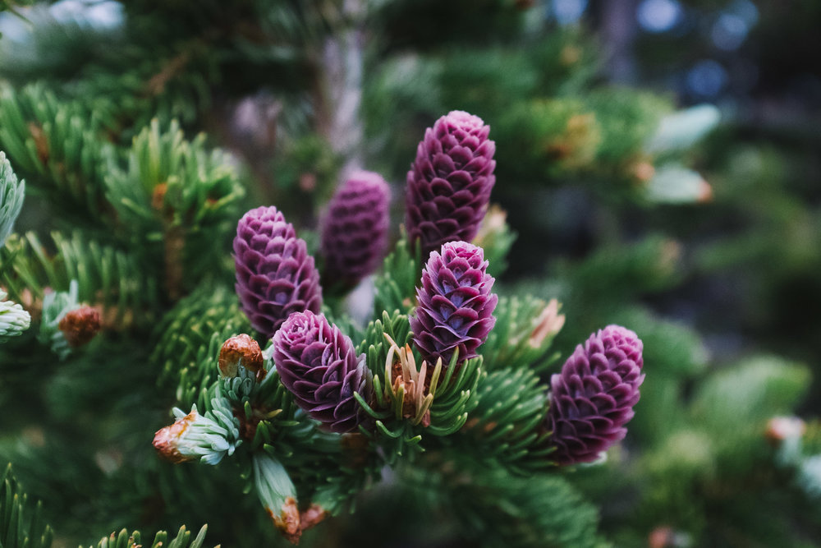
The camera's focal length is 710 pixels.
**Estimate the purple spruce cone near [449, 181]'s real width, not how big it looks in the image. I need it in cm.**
The purple spruce cone near [449, 181] has a width of 2.0 centimetres.

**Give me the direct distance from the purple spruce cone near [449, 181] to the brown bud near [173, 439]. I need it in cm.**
The distance from the purple spruce cone near [449, 181] to the brown bud near [173, 439] is 8.7 centimetres.

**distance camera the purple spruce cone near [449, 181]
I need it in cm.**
The purple spruce cone near [449, 181] sits 17.5 centimetres from the camera.

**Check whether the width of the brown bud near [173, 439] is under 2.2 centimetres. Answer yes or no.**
yes

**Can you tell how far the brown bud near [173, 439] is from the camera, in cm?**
The estimated depth of the brown bud near [173, 439] from the camera is 14.8 centimetres.

